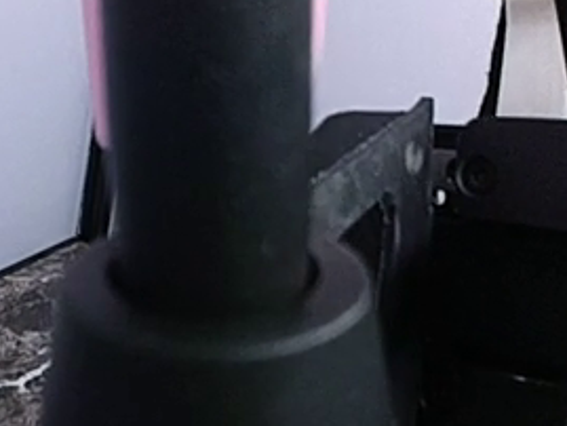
- What is the Euclidean distance between the spot at column 334, row 313 and the spot at column 144, row 49? Use millimetres.
- 17 mm
- How far away does the spot at column 260, row 216 sit from the point where this was shot? Use millimetres.
- 36 mm
- How far back from the lens is the spot at column 336, row 64? Use millimetres.
- 793 mm
- Next, the distance between the spot at column 262, row 68 and the spot at column 43, row 136. Use millimetres.
- 831 mm
- Checking: how far is the spot at column 334, row 313 from my camera right now? Use millimetres.
- 38 mm
- In terms of distance from the camera, does the spot at column 7, row 332 exceed the spot at column 144, row 49? Reply YES or NO.
- YES
